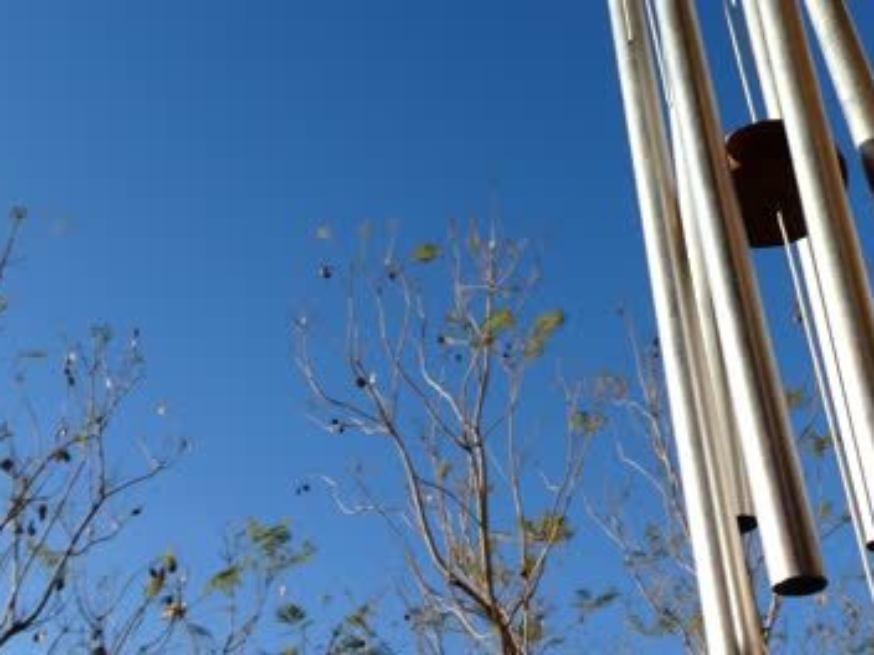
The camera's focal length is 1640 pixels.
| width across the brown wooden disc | 6.5 cm |
